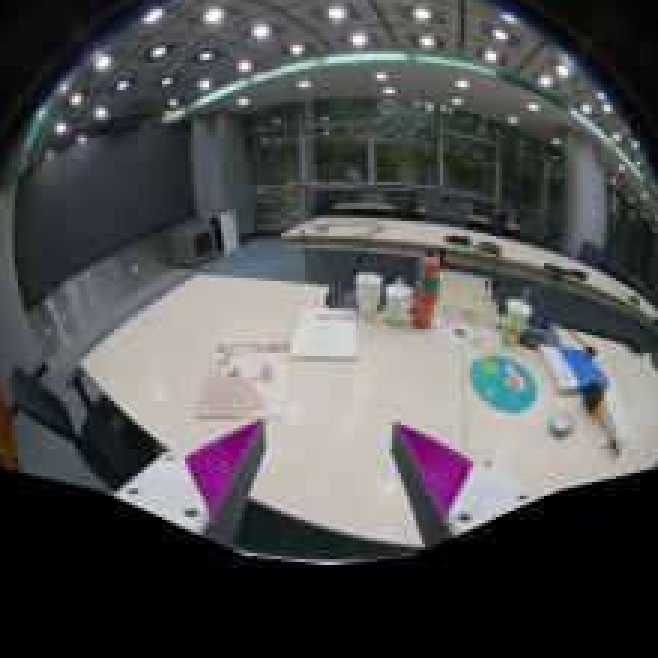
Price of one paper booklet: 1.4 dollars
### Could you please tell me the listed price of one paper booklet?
1.4 dollars

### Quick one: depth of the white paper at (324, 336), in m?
Around 0.773 m.

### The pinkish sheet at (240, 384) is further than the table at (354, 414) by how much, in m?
Around 0.082 m.

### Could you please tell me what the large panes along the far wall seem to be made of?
Glass

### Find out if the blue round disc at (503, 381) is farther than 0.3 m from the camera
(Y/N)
Y.

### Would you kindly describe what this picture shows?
A fisheye view of a meeting room shows a gripper with purple-lined fingers in front of a pale table holding booklets, cups, a red bottle and a round blue disc, with more tables and large windows behind.

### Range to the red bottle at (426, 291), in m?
Around 0.733 m.

